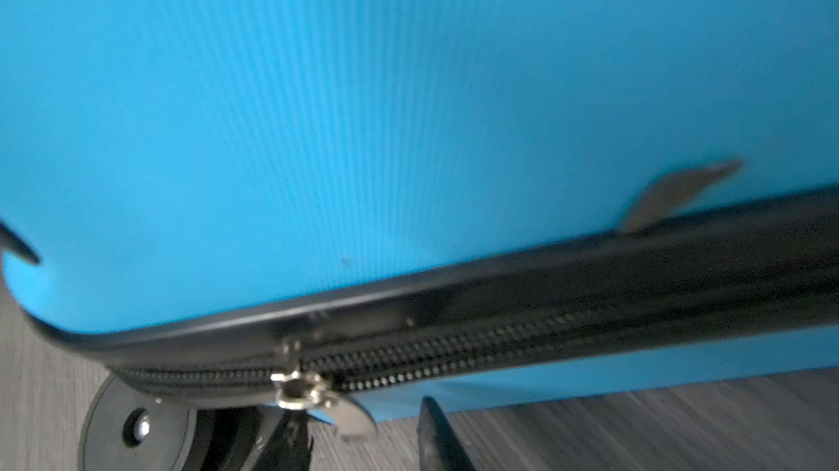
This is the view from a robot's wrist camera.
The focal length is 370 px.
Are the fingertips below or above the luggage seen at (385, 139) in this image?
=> below
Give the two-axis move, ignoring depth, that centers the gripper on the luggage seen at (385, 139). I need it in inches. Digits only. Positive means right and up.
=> [0.1, 2.9]
